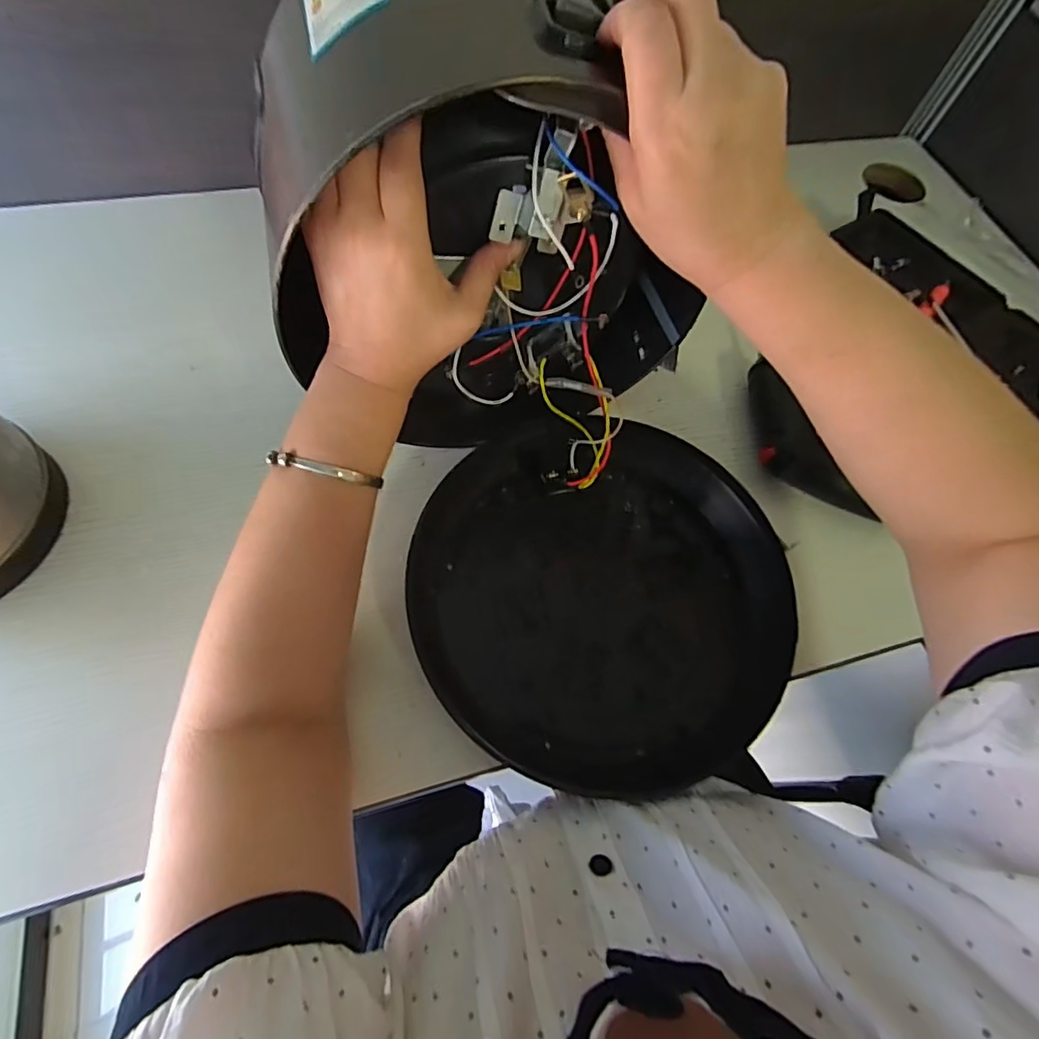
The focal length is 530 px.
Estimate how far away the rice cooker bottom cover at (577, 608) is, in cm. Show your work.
Edges: (405, 611), (798, 611)
Physical size ≈ 27.1 cm
Size in the image = 798 - 405 = 393 px
Depth = focal length · physical size / size in the image = 530 · 27.1 / 393 = 36.5 cm
